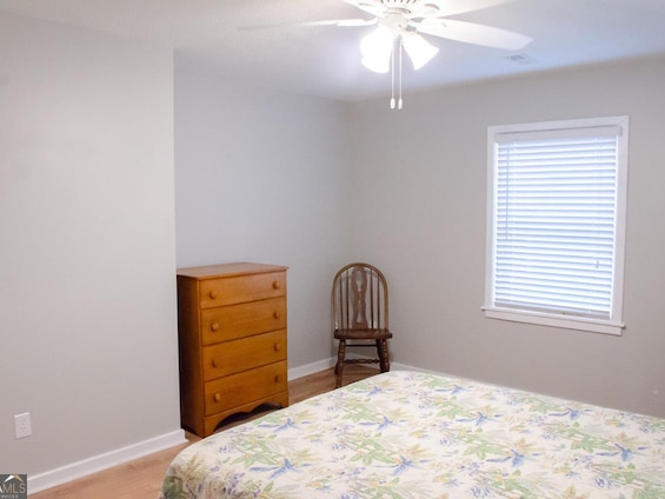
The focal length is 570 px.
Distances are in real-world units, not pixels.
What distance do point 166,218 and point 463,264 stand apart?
2245mm

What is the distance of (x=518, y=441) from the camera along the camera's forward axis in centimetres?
208

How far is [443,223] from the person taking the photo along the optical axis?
4442mm

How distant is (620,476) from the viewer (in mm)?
1805

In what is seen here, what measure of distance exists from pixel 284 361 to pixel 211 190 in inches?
50.9

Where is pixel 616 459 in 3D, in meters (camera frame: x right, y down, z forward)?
(0.95, 0.71, 1.93)

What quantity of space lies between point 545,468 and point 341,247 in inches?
130

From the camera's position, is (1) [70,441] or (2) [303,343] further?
(2) [303,343]

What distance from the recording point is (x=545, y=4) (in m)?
2.44

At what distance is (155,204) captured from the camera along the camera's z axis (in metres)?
3.20

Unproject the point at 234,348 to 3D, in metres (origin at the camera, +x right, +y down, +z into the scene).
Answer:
(-0.61, 0.62, 3.57)

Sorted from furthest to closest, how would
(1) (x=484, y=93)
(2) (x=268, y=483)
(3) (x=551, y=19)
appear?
(1) (x=484, y=93) > (3) (x=551, y=19) > (2) (x=268, y=483)

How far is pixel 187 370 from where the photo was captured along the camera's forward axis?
351 cm

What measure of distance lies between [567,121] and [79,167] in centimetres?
299

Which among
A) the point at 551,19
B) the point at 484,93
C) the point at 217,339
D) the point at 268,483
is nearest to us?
the point at 268,483

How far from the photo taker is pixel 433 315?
179 inches

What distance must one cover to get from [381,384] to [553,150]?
2129 millimetres

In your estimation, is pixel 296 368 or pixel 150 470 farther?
pixel 296 368

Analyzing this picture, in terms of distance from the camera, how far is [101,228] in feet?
9.73

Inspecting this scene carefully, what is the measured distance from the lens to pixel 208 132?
3931 mm

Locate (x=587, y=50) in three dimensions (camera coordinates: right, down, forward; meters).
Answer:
(1.42, -1.11, 3.19)

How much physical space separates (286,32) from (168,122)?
2.90ft

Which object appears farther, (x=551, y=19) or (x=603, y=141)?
(x=603, y=141)
